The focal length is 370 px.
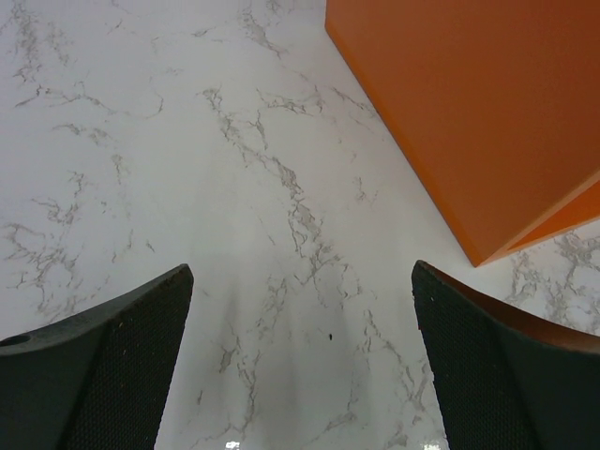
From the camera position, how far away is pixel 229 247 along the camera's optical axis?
0.23 metres

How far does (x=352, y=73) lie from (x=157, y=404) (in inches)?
10.61

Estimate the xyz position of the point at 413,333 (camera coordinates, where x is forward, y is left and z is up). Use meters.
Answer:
(0.206, -0.061, -0.060)

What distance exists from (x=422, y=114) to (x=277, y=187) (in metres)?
0.10

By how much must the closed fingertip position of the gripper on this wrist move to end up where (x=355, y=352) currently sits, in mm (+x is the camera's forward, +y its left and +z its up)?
(51, -29, -51)

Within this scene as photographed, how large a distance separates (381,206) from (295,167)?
0.06 meters

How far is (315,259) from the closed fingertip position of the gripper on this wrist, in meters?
0.08

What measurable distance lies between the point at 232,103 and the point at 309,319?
172 millimetres

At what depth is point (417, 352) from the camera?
0.662ft

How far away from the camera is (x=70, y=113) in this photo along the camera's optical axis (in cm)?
27.0

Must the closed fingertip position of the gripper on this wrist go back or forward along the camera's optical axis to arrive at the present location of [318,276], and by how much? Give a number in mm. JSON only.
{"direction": "forward", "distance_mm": 71}

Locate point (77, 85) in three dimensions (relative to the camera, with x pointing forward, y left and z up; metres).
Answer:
(0.283, 0.178, 0.110)

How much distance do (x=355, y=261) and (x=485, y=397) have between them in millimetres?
136

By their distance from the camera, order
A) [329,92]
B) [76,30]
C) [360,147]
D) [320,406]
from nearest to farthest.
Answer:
[320,406] < [360,147] < [329,92] < [76,30]

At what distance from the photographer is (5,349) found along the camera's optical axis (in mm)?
72

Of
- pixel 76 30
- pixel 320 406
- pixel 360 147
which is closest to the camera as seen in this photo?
pixel 320 406

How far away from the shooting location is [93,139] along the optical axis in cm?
26.0

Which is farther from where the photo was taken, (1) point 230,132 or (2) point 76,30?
(2) point 76,30

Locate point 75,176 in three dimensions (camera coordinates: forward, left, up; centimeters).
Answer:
(24.6, 15.6, 3.4)

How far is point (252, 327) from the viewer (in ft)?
0.68

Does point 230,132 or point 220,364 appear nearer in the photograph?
point 220,364

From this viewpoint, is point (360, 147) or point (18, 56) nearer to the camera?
point (360, 147)

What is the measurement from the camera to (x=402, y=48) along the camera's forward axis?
0.22 m

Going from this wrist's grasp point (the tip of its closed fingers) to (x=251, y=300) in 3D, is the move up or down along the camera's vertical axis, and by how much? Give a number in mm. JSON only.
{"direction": "down", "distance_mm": 24}

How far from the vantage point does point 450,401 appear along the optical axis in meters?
0.11

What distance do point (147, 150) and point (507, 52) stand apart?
0.22 metres

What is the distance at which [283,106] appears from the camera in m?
0.28
